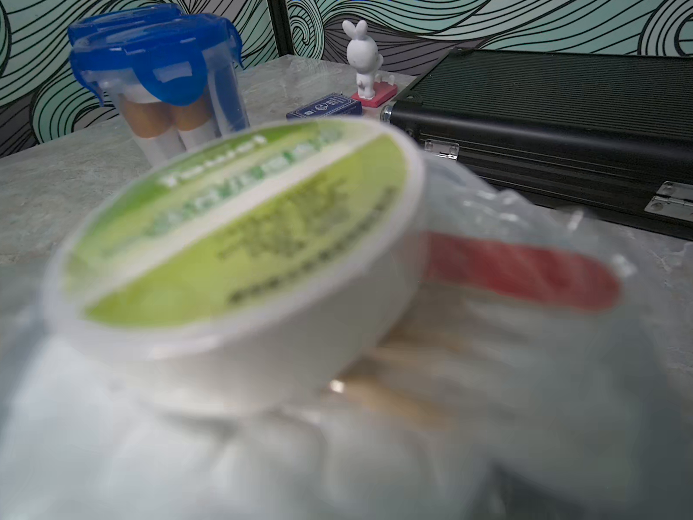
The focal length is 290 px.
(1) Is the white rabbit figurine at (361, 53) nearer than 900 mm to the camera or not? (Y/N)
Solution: Y
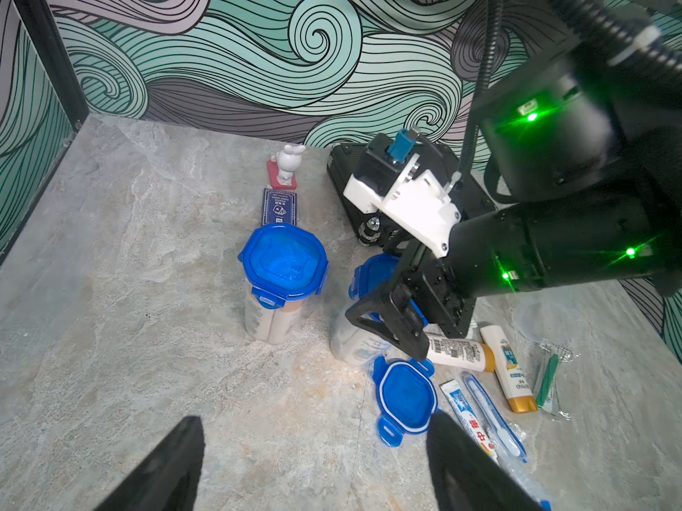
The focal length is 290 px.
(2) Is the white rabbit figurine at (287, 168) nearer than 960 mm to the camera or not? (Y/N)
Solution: Y
